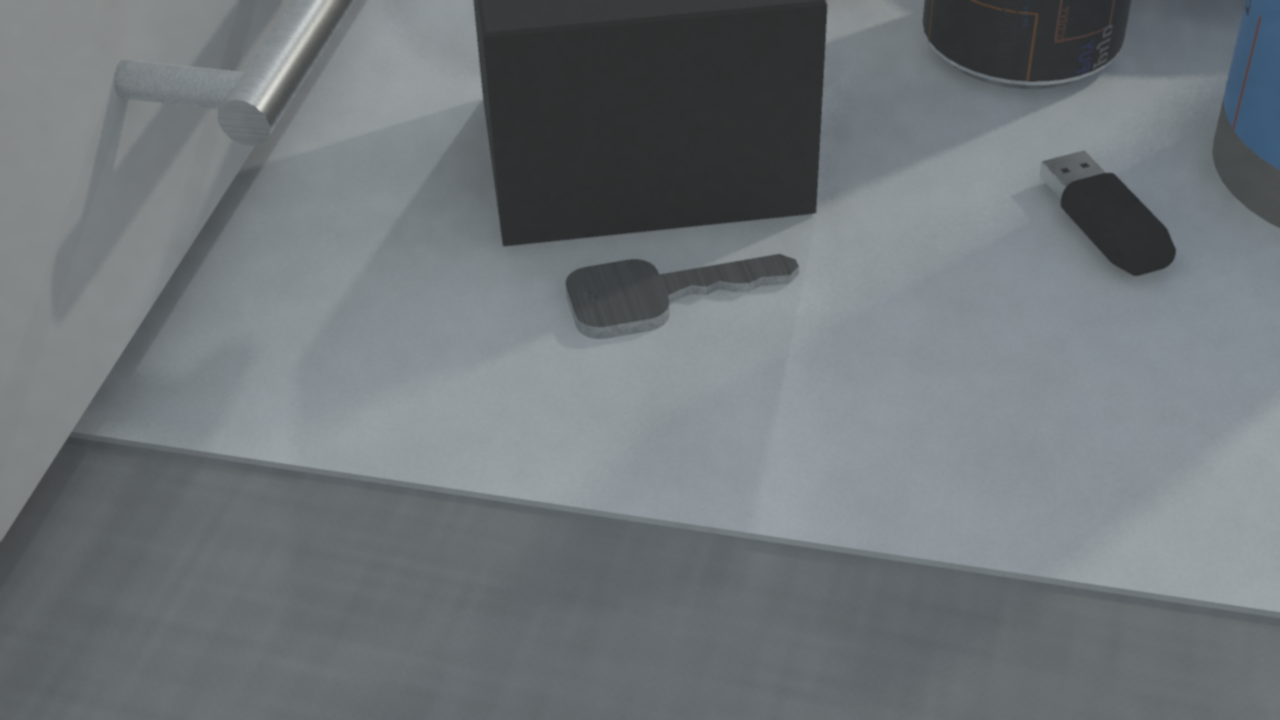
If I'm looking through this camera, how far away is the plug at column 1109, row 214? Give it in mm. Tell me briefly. That's 416mm.
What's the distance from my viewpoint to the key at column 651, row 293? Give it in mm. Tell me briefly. 407mm, roughly.
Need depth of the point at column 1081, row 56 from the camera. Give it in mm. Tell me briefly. Its depth is about 460mm.
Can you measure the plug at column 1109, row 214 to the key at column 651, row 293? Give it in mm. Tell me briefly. The distance is about 107mm.
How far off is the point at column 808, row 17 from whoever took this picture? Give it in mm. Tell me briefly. I'd estimate 394mm.
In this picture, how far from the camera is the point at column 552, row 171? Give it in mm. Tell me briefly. It's roughly 412mm from the lens.
